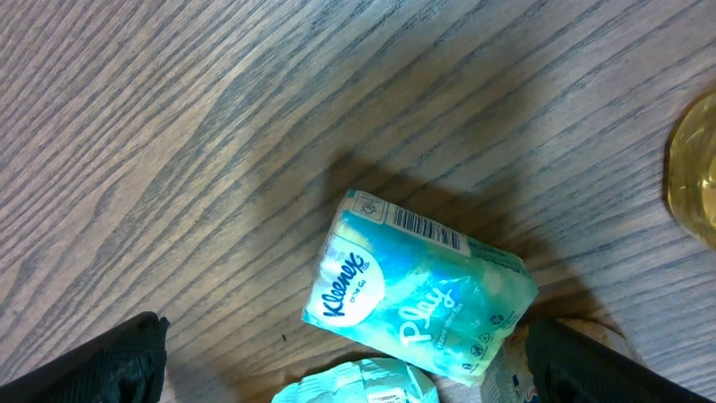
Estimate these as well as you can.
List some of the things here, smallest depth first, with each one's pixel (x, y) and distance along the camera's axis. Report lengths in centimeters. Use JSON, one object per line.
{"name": "yellow glass object", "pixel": [691, 162], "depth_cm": 11.4}
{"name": "teal plastic package", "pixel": [391, 279], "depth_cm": 12.7}

